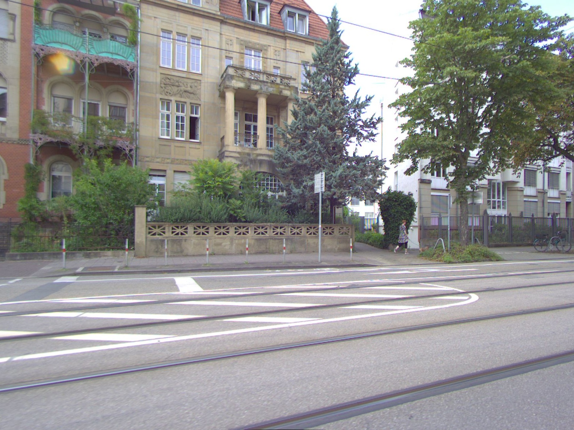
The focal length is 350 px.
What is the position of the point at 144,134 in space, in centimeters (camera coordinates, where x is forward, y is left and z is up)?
(2022, 812, 443)

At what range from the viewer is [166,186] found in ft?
67.9

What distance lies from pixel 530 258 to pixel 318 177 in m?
10.1

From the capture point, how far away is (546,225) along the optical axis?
86.4 feet

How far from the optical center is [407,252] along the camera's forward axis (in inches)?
676

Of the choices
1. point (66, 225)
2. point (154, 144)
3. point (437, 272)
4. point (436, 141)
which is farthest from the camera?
point (154, 144)

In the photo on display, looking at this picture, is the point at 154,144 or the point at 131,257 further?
the point at 154,144

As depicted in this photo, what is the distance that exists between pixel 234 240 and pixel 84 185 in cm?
701

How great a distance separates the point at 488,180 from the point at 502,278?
1104 inches

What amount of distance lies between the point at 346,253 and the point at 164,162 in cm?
1174

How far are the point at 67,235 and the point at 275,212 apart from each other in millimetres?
8961

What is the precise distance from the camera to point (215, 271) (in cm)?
1117

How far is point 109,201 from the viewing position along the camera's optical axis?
14.5 metres

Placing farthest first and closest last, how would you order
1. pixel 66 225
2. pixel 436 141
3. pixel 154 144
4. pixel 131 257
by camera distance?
pixel 154 144
pixel 436 141
pixel 66 225
pixel 131 257

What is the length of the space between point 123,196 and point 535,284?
14.4 metres

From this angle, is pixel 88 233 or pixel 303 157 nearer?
pixel 88 233

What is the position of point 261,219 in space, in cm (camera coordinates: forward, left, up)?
(1723, 123, -23)

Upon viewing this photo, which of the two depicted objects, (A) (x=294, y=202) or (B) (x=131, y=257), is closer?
(B) (x=131, y=257)

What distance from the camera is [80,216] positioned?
46.8ft

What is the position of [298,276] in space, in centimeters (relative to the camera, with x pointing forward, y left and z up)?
(954, -31, -161)

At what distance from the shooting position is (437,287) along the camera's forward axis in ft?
25.6

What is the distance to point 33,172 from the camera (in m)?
16.4

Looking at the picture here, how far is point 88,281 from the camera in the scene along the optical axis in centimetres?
870
